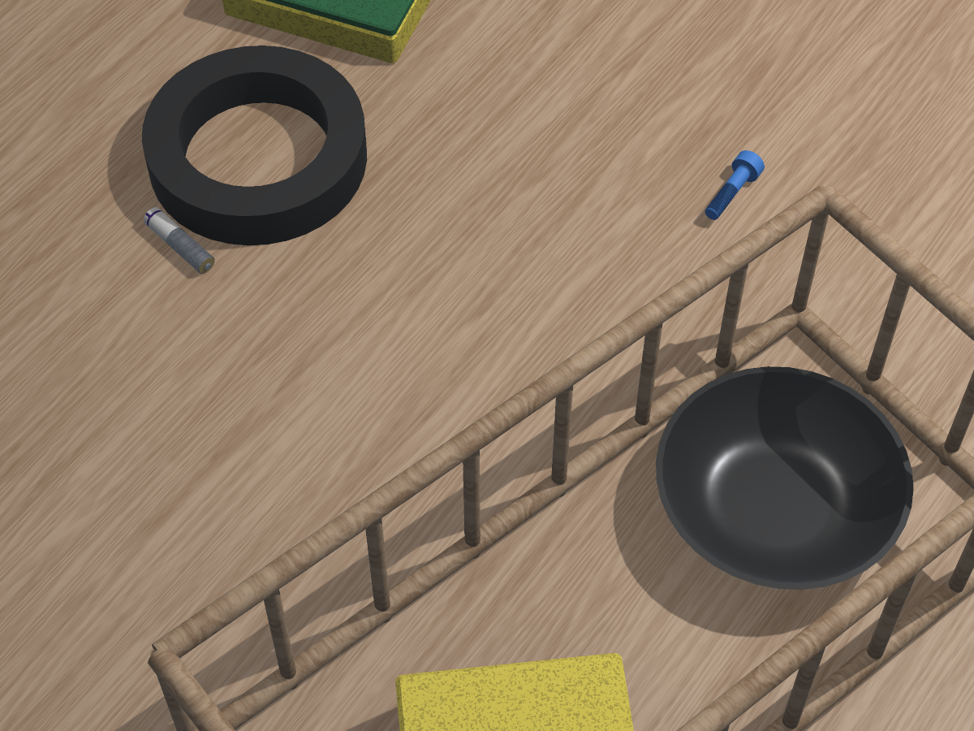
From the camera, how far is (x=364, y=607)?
819 millimetres

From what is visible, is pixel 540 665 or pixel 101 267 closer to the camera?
pixel 540 665

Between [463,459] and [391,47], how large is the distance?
0.317m

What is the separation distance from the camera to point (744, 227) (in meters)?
0.946

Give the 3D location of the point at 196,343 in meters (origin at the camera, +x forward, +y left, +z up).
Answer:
(0.908, 0.141, 0.011)

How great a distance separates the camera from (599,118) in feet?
3.233

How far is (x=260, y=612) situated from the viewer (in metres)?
0.828

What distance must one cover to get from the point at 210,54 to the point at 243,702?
1.182 feet

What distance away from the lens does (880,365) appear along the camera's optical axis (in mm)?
870

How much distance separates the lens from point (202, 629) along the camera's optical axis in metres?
0.712

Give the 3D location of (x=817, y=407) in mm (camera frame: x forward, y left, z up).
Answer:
(868, -154, -19)

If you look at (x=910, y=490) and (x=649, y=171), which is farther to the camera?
(x=649, y=171)

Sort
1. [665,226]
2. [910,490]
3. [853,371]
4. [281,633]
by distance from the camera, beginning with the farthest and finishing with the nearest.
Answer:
[665,226] > [853,371] > [910,490] > [281,633]

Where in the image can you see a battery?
[178, 240]

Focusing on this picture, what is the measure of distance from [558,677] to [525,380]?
17.1 cm

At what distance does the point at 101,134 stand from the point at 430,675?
368 millimetres

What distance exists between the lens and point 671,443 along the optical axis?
848 millimetres

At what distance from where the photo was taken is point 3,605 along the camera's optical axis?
2.725 feet
